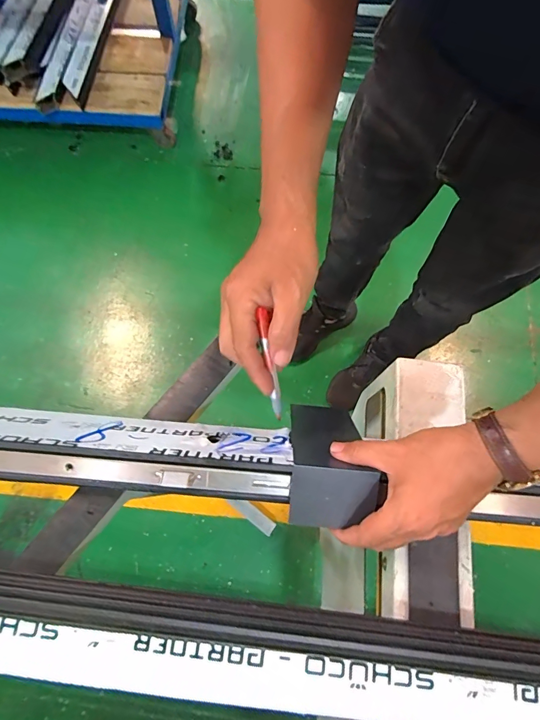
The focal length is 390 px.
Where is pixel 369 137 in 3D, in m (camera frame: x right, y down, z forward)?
(0.146, -0.328, 0.568)

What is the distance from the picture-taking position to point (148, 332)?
1.281m

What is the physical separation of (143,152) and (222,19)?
2.494ft

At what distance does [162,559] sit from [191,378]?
86.5cm

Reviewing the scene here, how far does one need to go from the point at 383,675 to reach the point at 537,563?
1.097 metres

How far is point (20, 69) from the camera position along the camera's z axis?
1263 mm

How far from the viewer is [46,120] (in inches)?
58.62

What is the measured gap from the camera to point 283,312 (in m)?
0.316

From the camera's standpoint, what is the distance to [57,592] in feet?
1.281

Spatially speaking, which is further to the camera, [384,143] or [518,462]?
[384,143]

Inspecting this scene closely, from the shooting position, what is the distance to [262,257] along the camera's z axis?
319 millimetres

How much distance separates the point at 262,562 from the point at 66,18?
1902mm

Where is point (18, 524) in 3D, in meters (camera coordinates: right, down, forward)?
(-0.739, 0.483, 1.133)

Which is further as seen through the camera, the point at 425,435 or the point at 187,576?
the point at 187,576

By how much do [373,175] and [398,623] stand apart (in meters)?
0.588

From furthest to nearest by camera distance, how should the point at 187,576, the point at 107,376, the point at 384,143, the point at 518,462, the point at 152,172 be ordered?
the point at 152,172, the point at 107,376, the point at 187,576, the point at 384,143, the point at 518,462

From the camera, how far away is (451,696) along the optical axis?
1.096 feet

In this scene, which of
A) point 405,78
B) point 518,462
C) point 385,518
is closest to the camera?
point 518,462

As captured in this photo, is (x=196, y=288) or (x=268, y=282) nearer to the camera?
(x=268, y=282)

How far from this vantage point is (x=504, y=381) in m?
1.269

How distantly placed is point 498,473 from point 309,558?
0.928 m

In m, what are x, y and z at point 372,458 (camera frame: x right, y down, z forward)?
(0.093, 0.088, 0.348)

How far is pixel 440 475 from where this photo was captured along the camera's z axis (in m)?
0.307
